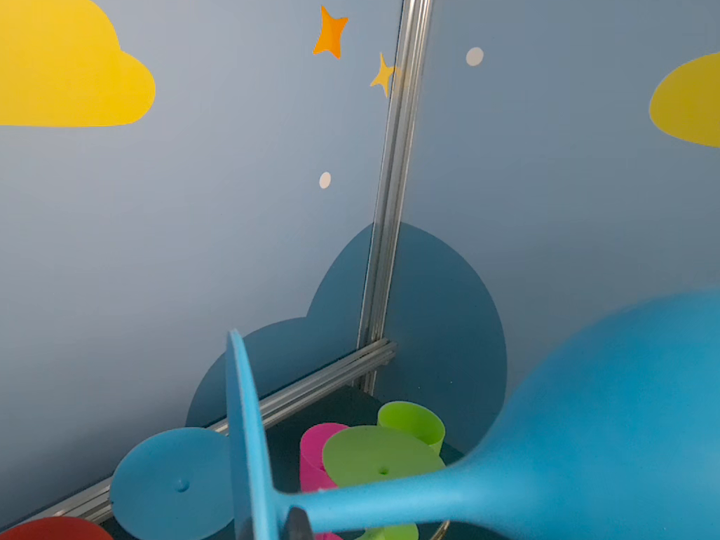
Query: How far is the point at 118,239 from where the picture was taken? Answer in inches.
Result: 19
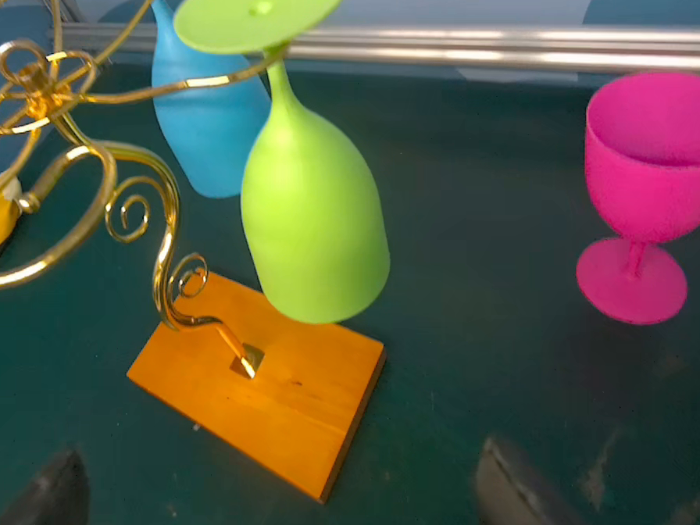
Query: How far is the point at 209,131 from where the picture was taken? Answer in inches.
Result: 13
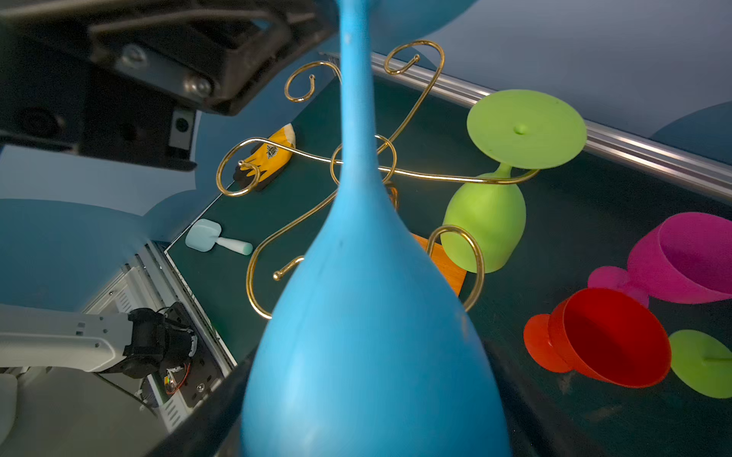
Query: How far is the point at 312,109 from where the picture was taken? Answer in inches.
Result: 30
